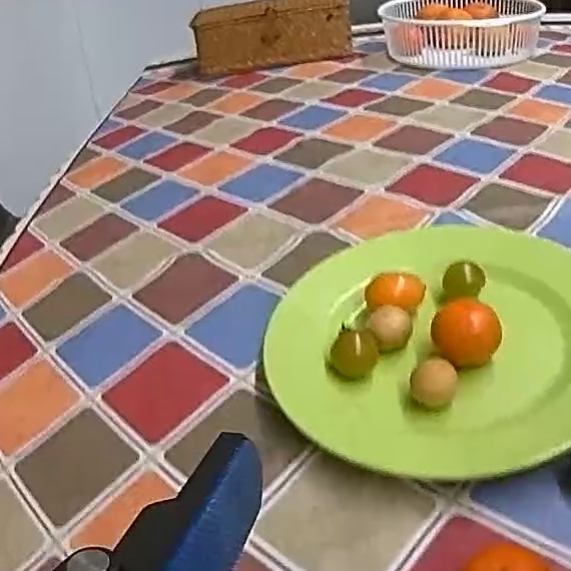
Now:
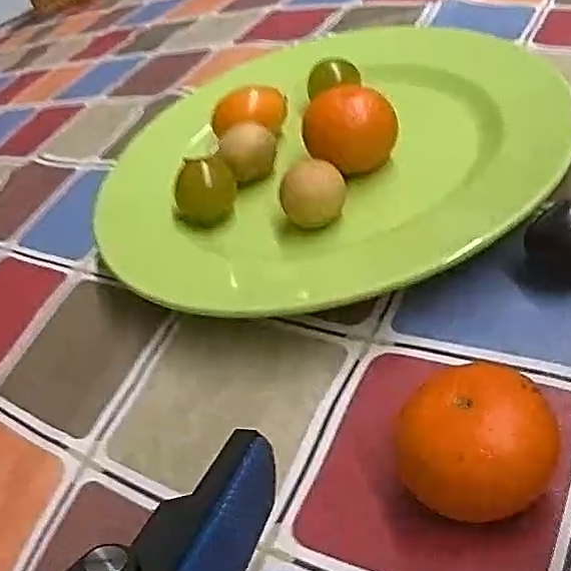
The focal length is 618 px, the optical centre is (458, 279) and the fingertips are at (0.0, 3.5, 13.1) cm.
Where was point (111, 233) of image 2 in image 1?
[275, 367]
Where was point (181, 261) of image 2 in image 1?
[328, 407]
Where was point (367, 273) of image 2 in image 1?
[459, 460]
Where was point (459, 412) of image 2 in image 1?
[496, 561]
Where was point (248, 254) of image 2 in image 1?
[379, 416]
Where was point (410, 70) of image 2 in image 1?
[523, 277]
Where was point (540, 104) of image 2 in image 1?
out of view
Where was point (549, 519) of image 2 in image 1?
out of view
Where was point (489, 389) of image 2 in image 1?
[519, 553]
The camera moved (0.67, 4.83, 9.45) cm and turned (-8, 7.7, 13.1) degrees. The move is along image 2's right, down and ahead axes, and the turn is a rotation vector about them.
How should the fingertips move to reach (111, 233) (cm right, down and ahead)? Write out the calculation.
In image 1: (275, 367)
Lens distortion: too large to triangulate
Estimated depth: about 22.2 cm
Right of the camera: about -14.1 cm
Down from the camera: about -1.8 cm
From the fingertips = (right, down, depth) - fingertips = (-14.1, -1.8, 22.2) - (0.0, 3.5, 13.1) = (-14.1, -5.3, 9.1) cm
Is that point where the fingertips would close? no
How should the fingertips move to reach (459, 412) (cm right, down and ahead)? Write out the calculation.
In image 1: (496, 561)
Lens distortion: too large to triangulate
Estimated depth: about 13.5 cm
Right of the camera = (x - centre x) * depth / focal length = (459 - 458) * 13.5 / 618 = 0.0 cm
Down from the camera = (y - centre y) * depth / focal length = (412 - 279) * 13.5 / 618 = 2.9 cm
From the fingertips = (right, down, depth) - fingertips = (0.0, 2.9, 13.5) - (0.0, 3.5, 13.1) = (0.0, -0.6, 0.4) cm
Is that point where the fingertips would close? maybe
